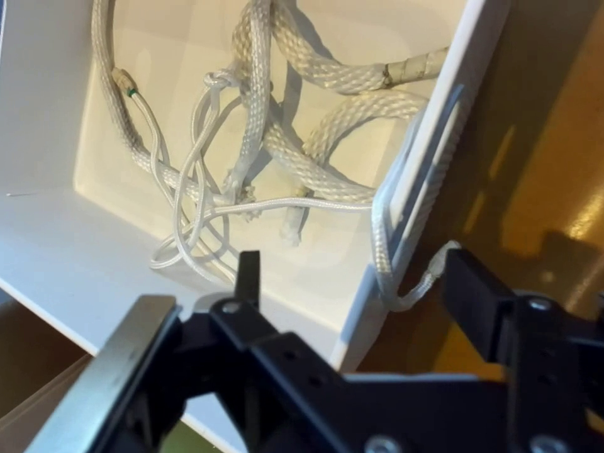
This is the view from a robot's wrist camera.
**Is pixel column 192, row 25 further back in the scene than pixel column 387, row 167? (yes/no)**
Yes.

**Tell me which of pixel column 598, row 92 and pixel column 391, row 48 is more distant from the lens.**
Pixel column 391, row 48.

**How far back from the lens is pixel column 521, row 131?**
About 29.7 cm.

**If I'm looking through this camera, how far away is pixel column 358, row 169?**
About 34.4 cm.

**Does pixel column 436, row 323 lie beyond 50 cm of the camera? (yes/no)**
No.

